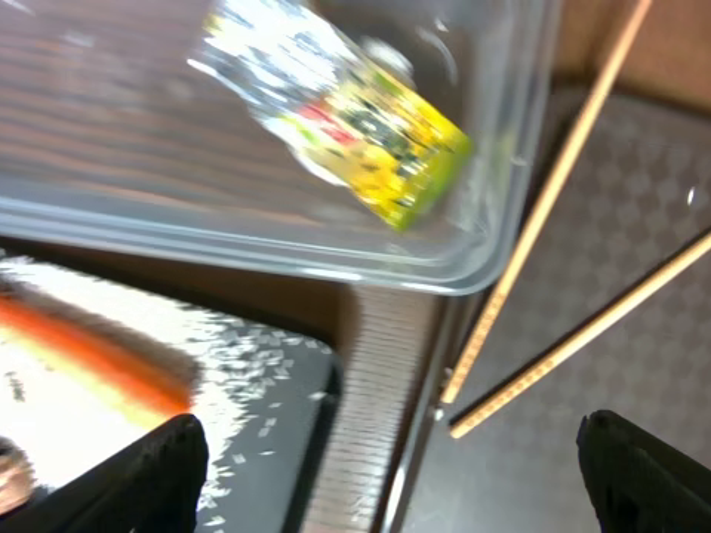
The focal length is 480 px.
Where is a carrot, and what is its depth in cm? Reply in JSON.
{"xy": [105, 369], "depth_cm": 25.2}
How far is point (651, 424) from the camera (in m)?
0.29
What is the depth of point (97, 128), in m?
0.25
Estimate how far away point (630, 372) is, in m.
0.29
